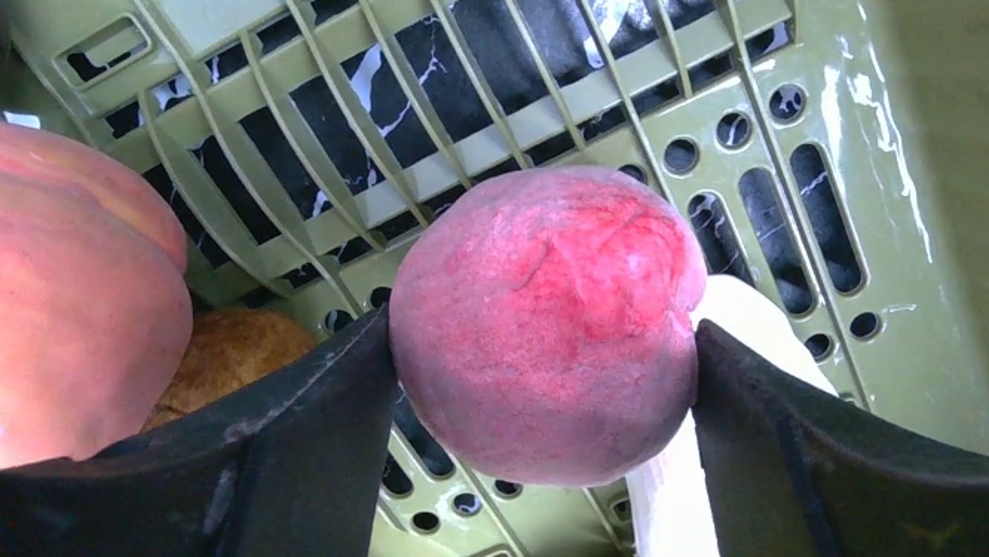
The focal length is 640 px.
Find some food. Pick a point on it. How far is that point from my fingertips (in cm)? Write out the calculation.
Where the fingertips would meet: at (544, 331), depth ≈ 14.9 cm
Food: at (548, 287), depth ≈ 11.1 cm
Ahead = object depth - fingertip depth = 11.1 - 14.9 = -3.8 cm
Right of the fingertips ≈ 0.1 cm
Down from the fingertips ≈ -1.2 cm
Distance = √(ahead² + right² + down²) = √((-3.8)² + 0.1² + (-1.2)²) = 4.0 cm
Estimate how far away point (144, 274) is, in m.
0.121
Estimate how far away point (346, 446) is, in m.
0.107
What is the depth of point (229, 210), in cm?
17.4
